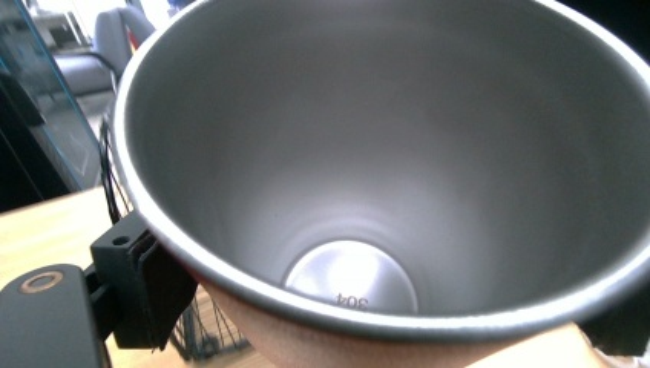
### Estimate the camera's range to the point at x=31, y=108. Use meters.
1.14 meters.

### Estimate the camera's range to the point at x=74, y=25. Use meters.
3.06 meters.

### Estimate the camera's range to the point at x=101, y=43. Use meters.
3.01 meters.

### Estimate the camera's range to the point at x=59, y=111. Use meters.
1.45 meters.

